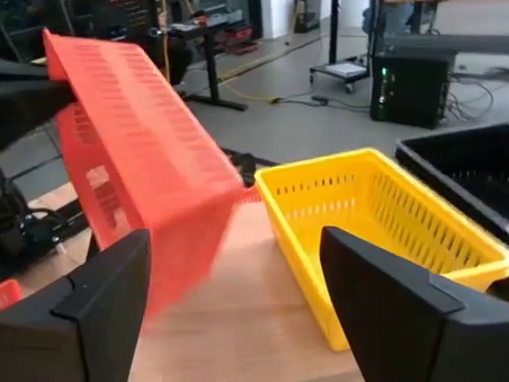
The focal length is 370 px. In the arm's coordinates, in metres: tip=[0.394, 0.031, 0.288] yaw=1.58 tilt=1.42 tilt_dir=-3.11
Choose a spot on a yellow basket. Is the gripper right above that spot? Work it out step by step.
Yellow basket: at (378, 230)
Going straight down, the gripper lands: below the picture
Offset right in the picture ≈ 0.118 m
Offset up in the picture ≈ 0.167 m
Picture right, in the arm's axes = (cos(yaw), sin(yaw)) = (cos(1.58), sin(1.58)) = (-0.009, 1.000)
Picture up, in the arm's axes = (-sin(yaw), cos(yaw)) = (-1.000, -0.009)
Move = offset right × picture right + offset up × picture up = 0.118 × (-0.009, 1.000) + 0.167 × (-1.000, -0.009) = (-0.168, 0.116) m
Target = tip + move = (0.394, 0.031) + (-0.168, 0.116) = (0.226, 0.147) m
Length of the move = √((-0.168)² + 0.116²) = 0.204 m
Lined up (within 0.02 m)? 0.204 ≥ 0.02, so no
